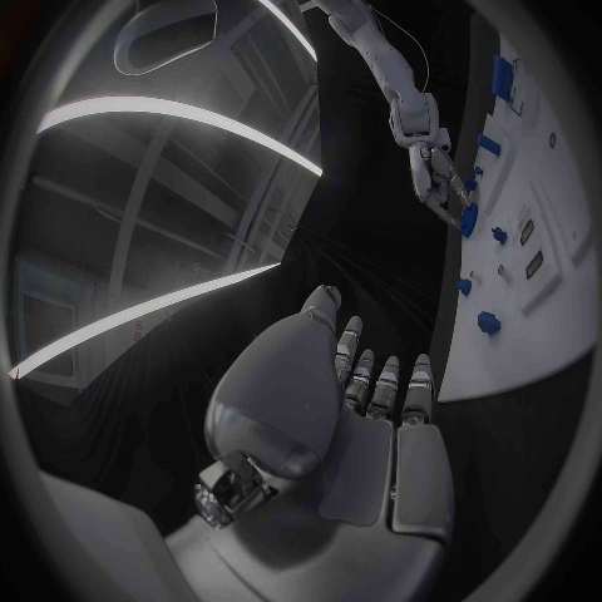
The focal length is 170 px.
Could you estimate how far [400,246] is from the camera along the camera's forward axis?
41.06 inches

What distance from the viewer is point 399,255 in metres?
1.039

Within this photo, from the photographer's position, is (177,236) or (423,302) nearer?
(423,302)

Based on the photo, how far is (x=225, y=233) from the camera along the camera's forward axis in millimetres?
2313

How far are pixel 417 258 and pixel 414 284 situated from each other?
0.138 m

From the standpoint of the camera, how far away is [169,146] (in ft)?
4.346

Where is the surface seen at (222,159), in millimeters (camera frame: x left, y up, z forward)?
(1142, 1599, 1947)

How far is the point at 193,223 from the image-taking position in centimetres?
190.4

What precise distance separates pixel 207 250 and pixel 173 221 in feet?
1.973

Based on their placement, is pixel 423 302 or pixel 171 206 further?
pixel 171 206

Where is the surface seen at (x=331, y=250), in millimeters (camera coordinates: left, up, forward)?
(-215, 321, 1300)

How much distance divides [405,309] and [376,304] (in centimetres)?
17.5

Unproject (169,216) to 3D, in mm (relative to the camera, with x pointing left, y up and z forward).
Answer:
(1630, 835, 1620)

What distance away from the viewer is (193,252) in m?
2.071

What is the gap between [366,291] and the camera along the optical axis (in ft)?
3.353

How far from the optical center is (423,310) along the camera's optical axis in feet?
2.820

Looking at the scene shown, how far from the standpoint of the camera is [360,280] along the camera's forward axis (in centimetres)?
108.2

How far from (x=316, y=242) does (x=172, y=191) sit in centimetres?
174.5

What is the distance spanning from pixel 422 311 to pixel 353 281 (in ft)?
1.503

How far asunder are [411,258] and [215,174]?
245.2 cm
